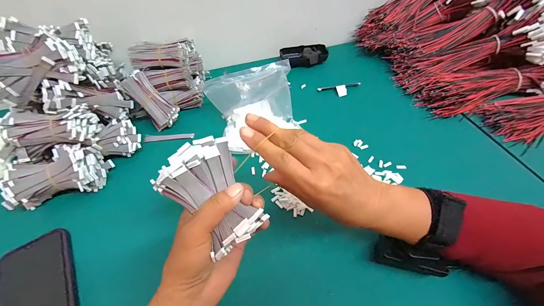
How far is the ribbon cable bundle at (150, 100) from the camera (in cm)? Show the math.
Opposite edges: (131, 74), (173, 124)
Real size ≈ 11.4 cm
Size in the image = √((173 - 131)² + (124 - 74)²) = 65 px
Focal length ≈ 240 px
Distance from the camera = focal length × real size / size in the image = 240 × 11.4 / 65 = 42.1 cm
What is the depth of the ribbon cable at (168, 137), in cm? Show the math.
Opposite edges: (143, 139), (194, 134)
Real size ≈ 9.2 cm
Size in the image = √((194 - 143)² + (139 - 134)²) = 51 px
Distance from the camera = focal length × real size / size in the image = 240 × 9.2 / 51 = 43.3 cm
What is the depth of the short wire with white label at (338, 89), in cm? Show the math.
Opposite edges: (316, 90), (360, 84)
Real size ≈ 9.1 cm
Size in the image = √((360 - 316)² + (90 - 84)²) = 44 px
Distance from the camera = focal length × real size / size in the image = 240 × 9.1 / 44 = 49.6 cm
